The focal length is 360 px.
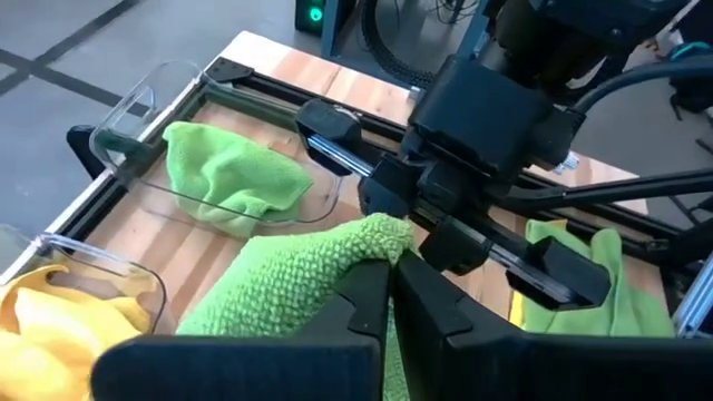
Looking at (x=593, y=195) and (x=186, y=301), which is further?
(x=593, y=195)

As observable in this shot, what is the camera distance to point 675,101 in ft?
8.322

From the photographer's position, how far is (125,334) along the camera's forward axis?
291 mm

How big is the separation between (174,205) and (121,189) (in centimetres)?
6.5

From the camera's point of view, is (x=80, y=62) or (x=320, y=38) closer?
(x=80, y=62)

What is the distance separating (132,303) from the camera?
0.350 m

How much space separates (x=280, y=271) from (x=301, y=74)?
0.579 metres

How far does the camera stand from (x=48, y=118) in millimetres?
1512

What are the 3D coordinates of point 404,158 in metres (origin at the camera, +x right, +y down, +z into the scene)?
(0.025, -0.024, 0.195)

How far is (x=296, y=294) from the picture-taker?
93 millimetres

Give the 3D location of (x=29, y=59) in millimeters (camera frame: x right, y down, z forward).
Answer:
(-1548, -678, 1682)

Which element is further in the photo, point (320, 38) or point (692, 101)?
point (692, 101)

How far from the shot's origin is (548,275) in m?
0.174

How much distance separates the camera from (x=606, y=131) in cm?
220.7

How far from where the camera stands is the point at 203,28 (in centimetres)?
205.2

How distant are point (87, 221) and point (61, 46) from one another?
6.428ft

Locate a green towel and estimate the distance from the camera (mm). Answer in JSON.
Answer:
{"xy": [227, 173], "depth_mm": 408}

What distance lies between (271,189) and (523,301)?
33.7 cm
